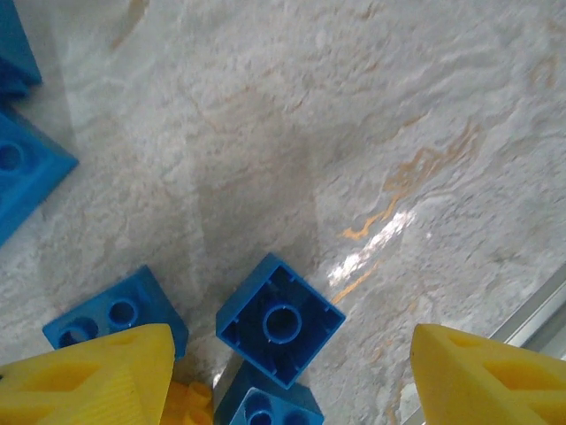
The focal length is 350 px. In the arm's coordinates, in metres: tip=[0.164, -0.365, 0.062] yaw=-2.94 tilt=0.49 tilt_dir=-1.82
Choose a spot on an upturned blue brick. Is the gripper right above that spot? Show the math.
Upturned blue brick: pixel (280, 321)
Going straight down, the gripper lands at: (277, 319)
Error right in the picture ≈ 0.003 m
Error up in the picture ≈ -0.004 m
Picture right, in the arm's axes = (cos(yaw), sin(yaw)) = (cos(-2.94), sin(-2.94)) = (-0.980, -0.200)
Picture up, in the arm's axes = (-sin(yaw), cos(yaw)) = (0.200, -0.980)
Move = error right × picture right + error up × picture up = 0.003 × (-0.980, -0.200) + (-0.004) × (0.200, -0.980) = (-0.004, 0.003) m
Target = tip + move = (0.164, -0.365) + (-0.004, 0.003) = (0.160, -0.362) m
Length of the move = √((-0.004)² + 0.003²) = 0.005 m
Lined up (within 0.02 m)? 0.005 < 0.02, so yes
